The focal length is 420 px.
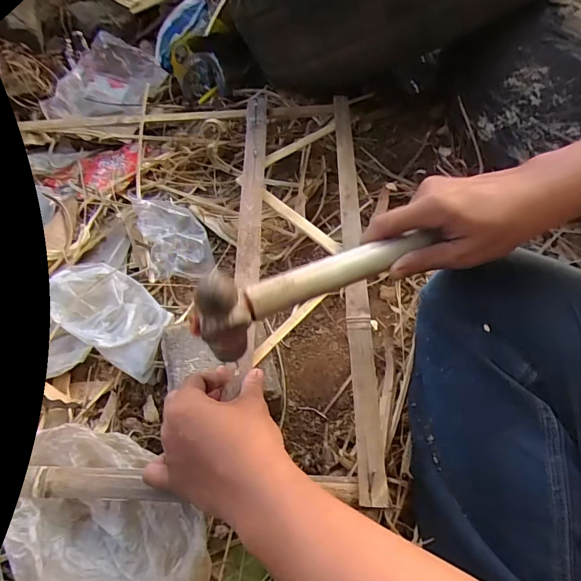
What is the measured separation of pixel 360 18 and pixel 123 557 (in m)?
0.591

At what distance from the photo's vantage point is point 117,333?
0.441 metres

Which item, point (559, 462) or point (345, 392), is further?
point (345, 392)

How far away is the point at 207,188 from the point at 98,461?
38.4 cm

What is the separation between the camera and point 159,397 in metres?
0.437

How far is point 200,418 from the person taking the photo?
28.7 cm

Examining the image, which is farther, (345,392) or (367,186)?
(367,186)

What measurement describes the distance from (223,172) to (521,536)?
54.6cm

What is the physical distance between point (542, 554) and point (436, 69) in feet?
2.383

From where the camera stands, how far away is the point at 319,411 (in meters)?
0.429

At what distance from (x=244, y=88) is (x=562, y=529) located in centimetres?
71.1

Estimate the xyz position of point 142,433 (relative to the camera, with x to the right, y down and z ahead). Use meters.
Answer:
(-0.141, 0.136, 0.404)

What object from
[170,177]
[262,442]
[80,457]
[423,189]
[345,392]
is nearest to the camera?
[262,442]

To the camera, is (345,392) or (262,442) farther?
(345,392)

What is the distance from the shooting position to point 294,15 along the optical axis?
1.702ft

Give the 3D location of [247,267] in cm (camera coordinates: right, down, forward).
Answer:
(-4.4, -2.4, 43.4)

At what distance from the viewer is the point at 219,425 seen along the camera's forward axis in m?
0.287

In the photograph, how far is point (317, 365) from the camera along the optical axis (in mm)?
451

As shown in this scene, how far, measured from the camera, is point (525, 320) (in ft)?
1.083

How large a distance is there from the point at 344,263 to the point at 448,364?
5.07 inches

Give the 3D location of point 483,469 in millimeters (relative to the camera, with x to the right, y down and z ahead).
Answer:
(148, 137, 325)

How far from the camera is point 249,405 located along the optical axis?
315mm

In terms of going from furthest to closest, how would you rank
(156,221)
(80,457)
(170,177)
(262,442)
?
(170,177) > (156,221) > (80,457) > (262,442)
